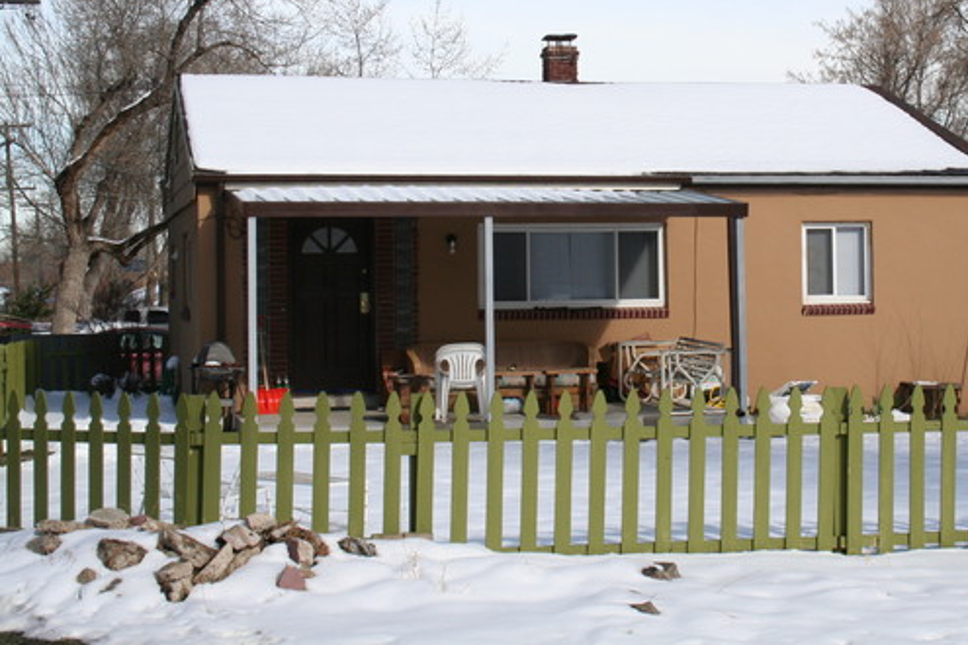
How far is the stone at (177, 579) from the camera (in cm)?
622.7
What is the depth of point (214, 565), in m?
6.34
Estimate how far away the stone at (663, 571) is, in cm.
705.5
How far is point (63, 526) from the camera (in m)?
6.86
